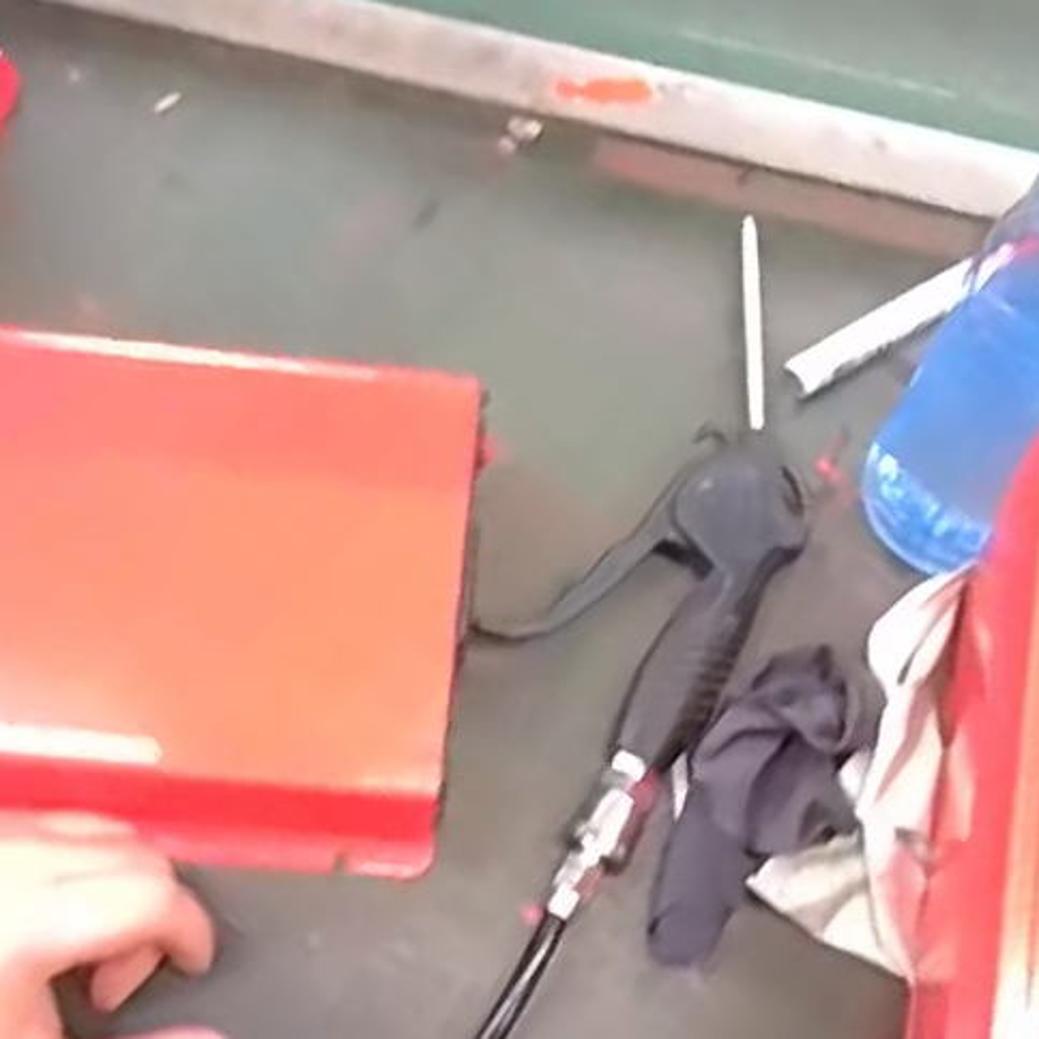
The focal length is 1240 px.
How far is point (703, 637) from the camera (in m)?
0.45
